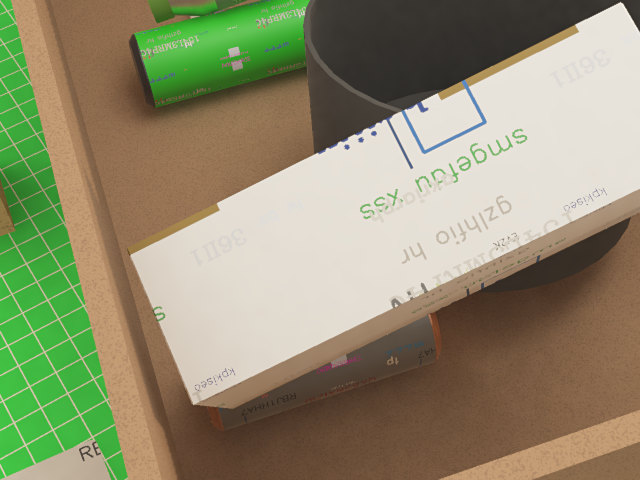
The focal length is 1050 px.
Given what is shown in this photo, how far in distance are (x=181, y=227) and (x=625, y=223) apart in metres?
0.283

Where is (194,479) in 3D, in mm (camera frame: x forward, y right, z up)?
(576, -69, -132)

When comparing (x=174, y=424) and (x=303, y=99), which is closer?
(x=174, y=424)

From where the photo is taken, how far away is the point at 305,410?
23.56 inches

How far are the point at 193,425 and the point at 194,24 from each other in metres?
0.284

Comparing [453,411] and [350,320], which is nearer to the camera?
[350,320]

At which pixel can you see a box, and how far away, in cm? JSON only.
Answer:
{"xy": [402, 216], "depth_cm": 42.8}

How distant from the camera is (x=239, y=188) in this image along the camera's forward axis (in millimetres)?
700

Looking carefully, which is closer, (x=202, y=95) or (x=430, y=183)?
(x=430, y=183)

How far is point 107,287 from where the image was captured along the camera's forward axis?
391 millimetres

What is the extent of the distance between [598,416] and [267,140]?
29.0cm

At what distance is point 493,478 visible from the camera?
1.109ft

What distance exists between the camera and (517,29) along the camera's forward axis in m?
0.678

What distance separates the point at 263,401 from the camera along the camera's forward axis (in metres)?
0.564

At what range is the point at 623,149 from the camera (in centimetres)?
41.8

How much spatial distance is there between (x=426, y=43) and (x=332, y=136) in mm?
158

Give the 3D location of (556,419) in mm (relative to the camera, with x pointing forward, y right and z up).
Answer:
(587, 133, -101)

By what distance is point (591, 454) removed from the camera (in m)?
0.341
